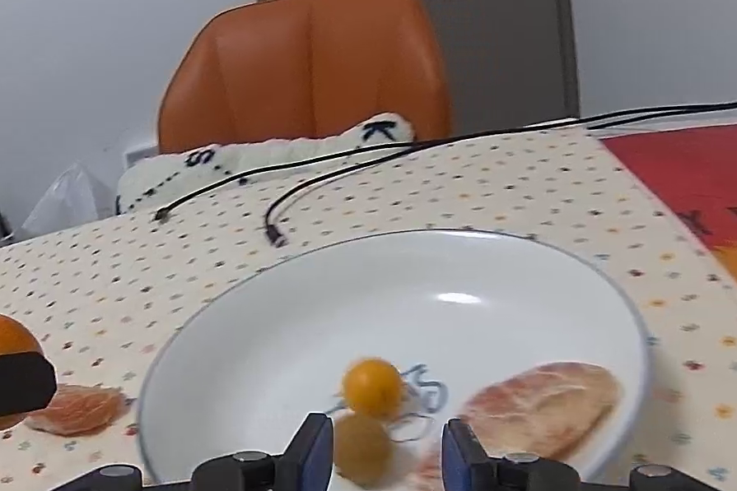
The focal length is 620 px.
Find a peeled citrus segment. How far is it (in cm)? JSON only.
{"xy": [77, 409], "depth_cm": 27.7}
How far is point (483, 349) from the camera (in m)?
0.281
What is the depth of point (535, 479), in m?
0.091
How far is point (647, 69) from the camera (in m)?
1.286
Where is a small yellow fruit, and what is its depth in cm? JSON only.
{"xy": [370, 387], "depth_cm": 24.9}
